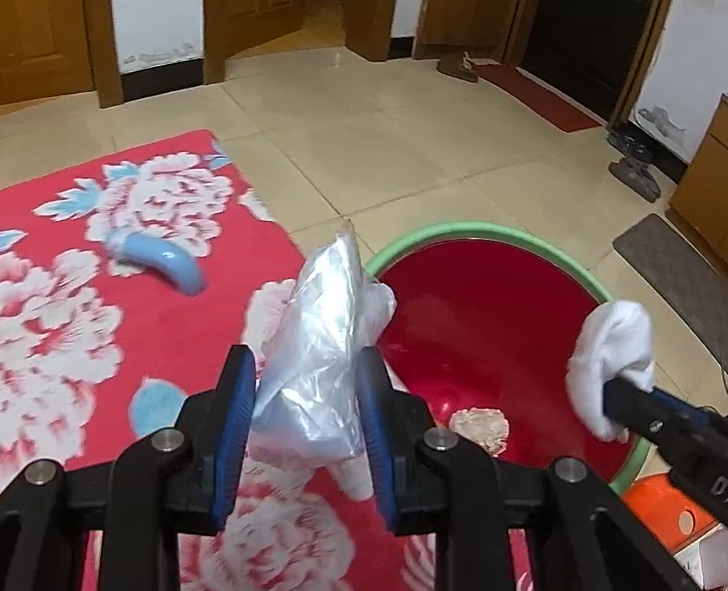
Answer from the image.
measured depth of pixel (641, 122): 183.4 cm
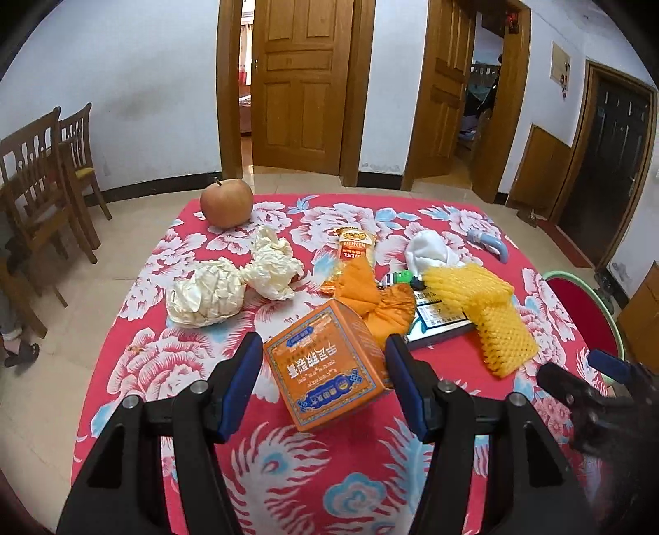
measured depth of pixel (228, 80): 118.8 cm
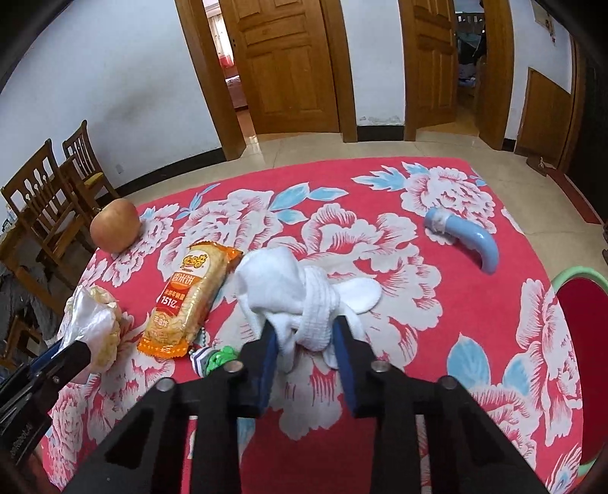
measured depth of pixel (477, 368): 10.2 cm
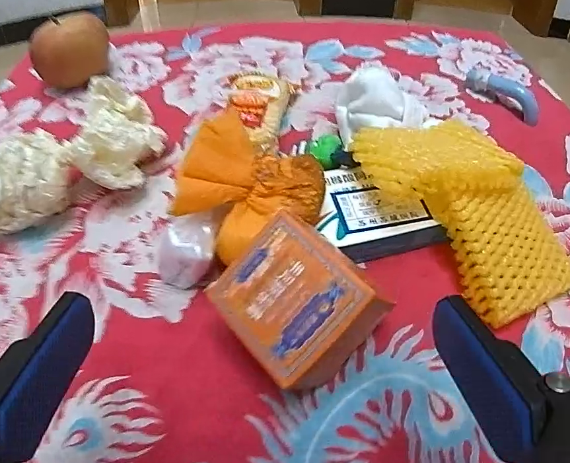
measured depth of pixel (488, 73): 29.5 cm
